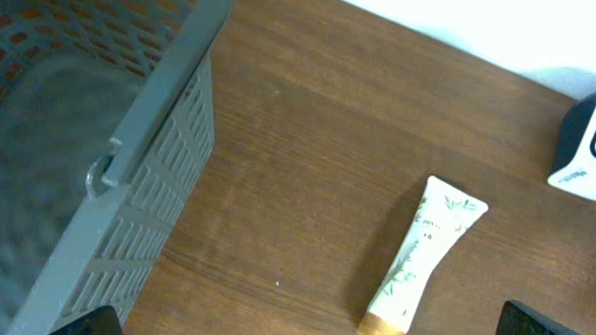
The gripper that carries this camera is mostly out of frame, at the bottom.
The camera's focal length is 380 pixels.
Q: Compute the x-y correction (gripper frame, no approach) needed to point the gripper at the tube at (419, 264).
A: 12.2 cm right, 19.3 cm down
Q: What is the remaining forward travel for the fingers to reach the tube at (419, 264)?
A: 28.1 cm
